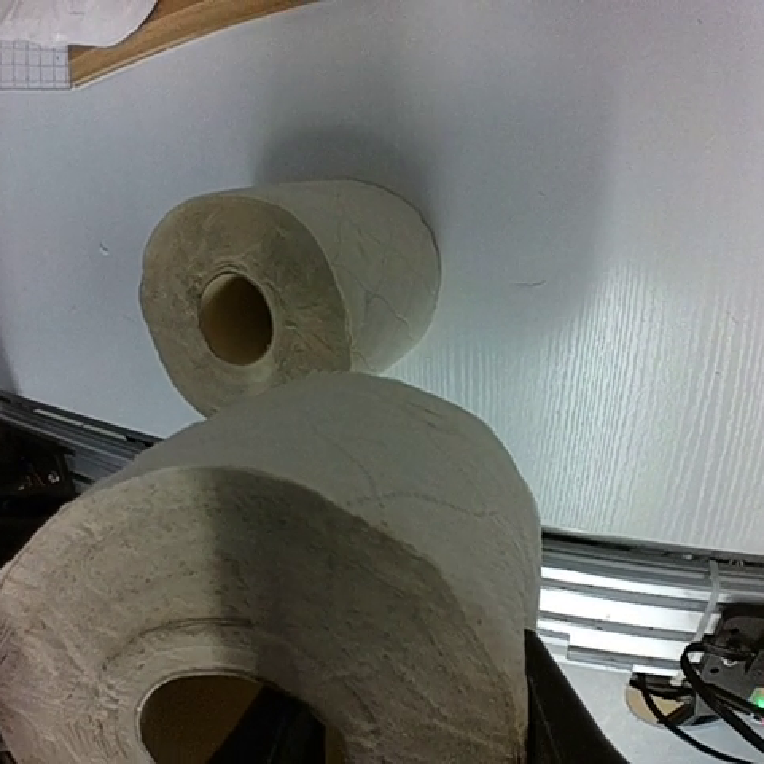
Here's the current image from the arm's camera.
To centre the wood board at x=175, y=23 in the shot, which way should the camera pan, right or left? left
Want the wood board at x=175, y=23 closer to the image centre? Push it from which side, left or right? left
